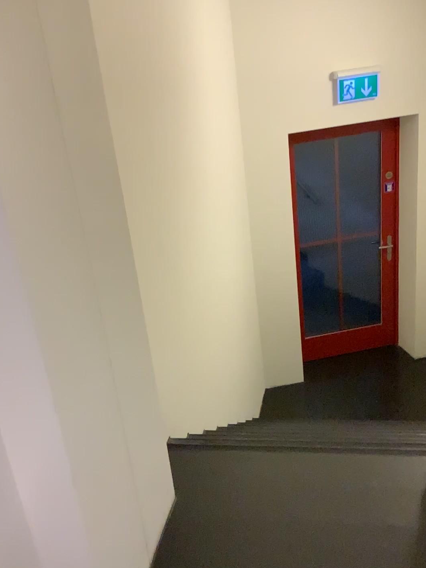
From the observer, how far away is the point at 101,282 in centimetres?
150

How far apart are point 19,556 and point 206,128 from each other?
2668 millimetres

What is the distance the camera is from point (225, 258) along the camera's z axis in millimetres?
4000

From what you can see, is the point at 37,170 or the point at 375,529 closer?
the point at 37,170

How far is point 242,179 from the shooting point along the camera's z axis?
4.65 m

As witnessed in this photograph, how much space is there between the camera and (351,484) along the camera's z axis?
6.57 ft

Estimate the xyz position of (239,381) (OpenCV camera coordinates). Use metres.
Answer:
(0.18, 0.64, 4.16)

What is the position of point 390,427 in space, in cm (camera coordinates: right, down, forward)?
(62, 50, 223)

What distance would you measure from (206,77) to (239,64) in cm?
99

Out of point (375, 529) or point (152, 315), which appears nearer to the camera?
point (375, 529)

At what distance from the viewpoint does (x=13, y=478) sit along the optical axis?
1.33 meters

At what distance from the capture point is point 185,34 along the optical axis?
3.15 m

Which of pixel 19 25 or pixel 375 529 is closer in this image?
pixel 19 25

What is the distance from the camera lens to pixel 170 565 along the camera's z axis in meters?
1.75

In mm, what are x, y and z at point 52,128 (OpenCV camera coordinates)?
(-320, -311, 1295)

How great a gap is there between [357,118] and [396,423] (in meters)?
3.07

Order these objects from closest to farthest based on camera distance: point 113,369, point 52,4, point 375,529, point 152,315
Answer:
point 52,4 < point 113,369 < point 375,529 < point 152,315

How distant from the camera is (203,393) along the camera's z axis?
314cm

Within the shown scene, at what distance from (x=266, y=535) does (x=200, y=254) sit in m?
1.74

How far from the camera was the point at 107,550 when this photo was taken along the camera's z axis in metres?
1.45

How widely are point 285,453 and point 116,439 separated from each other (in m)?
0.81

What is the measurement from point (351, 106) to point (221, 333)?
6.81 feet

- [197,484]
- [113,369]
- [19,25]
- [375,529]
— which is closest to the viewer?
[19,25]
